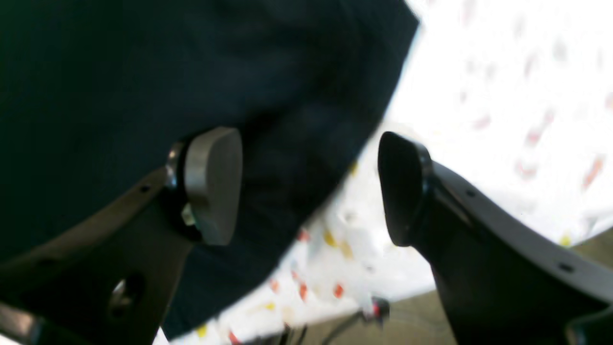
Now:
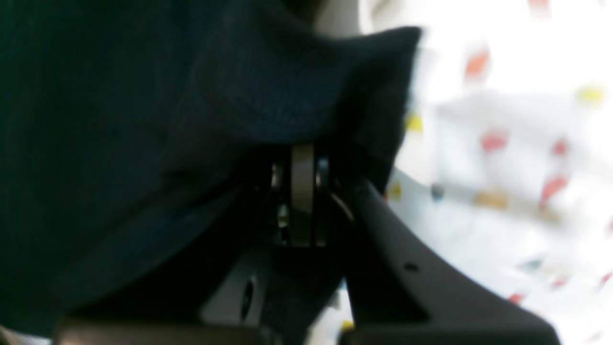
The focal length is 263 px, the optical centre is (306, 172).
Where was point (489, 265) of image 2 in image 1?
[438, 77]
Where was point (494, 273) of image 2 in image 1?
[443, 83]
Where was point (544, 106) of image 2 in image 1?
out of view
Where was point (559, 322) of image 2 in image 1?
[490, 111]
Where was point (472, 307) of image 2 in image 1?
on the gripper
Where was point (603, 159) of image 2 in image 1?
out of view
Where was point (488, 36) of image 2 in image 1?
out of view
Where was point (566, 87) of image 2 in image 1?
out of view
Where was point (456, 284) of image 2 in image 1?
on the gripper
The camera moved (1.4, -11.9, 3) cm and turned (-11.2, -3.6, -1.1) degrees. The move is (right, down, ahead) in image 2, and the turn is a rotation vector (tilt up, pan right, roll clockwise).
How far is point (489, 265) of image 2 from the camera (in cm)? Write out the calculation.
Same point in image 1: (438, 77)
Lens distortion: small
Without the rotation = (438, 77) rotated by (11.2, 3.6, 1.1) degrees = (477, 12)
Parallax in y = 12 - 265 = -253 px
Pixels from centre = 12 - 172 = -160 px
Depth = (focal length · move down - pixels from centre · move ahead) / parallax = (263 · (-11.9) - (-160) · 3) / (-253) = (-3129.7 - (-480)) / (-253) = -2649.7 / (-253) = 10.5 cm
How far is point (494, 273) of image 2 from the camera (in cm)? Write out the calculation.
Same point in image 1: (443, 83)
Lens distortion: small
Without the rotation = (443, 83) rotated by (11.2, 3.6, 1.1) degrees = (482, 19)
Parallax in y = 19 - 273 = -254 px
Pixels from centre = 19 - 172 = -153 px
Depth = (focal length · move down - pixels from centre · move ahead) / parallax = (263 · (-11.9) - (-153) · 3) / (-254) = (-3129.7 - (-459)) / (-254) = -2670.7 / (-254) = 10.5 cm
